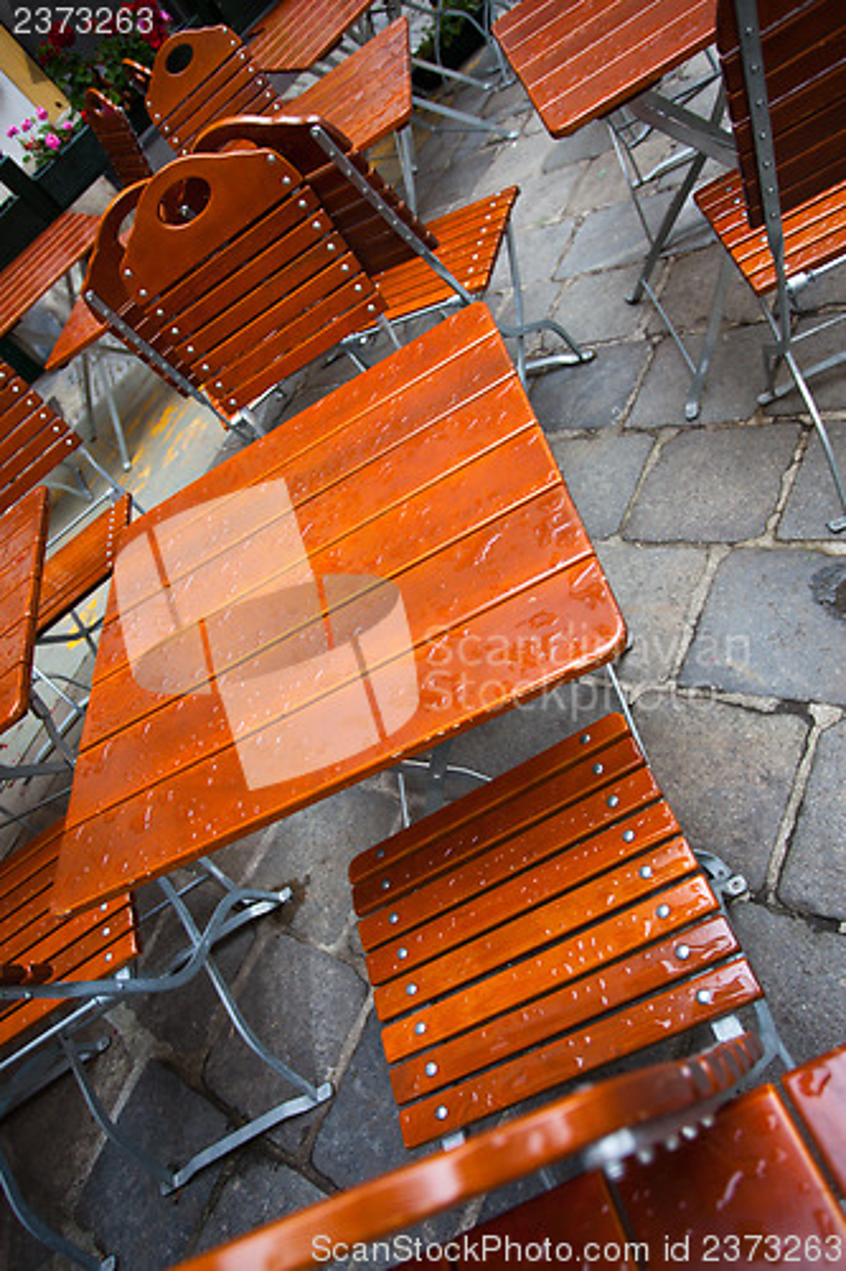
To pick up the chair seat at x=539, y=934, how wide is it across?
0.384 metres
I need to know which is nearer the camera, the chair seat at x=539, y=934 or the orange wooden chair at x=395, y=237.
the chair seat
What's the depth of the orange wooden table at x=329, y=611 in this frame?
1.021 metres
